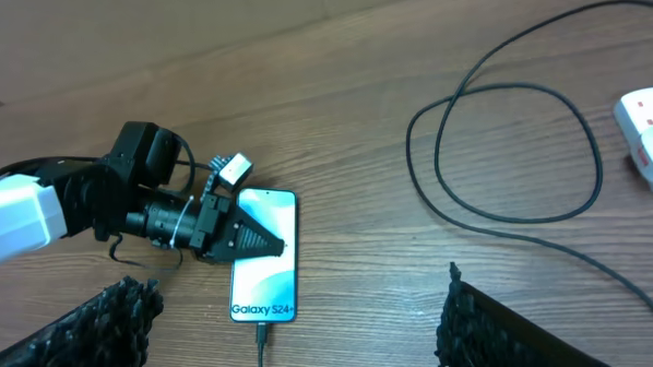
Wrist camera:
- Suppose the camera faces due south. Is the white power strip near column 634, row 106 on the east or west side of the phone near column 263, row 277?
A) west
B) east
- A
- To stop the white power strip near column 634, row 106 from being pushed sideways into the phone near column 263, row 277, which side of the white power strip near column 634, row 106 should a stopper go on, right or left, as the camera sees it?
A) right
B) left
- B
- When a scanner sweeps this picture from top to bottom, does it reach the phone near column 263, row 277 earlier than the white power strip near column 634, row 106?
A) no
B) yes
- A
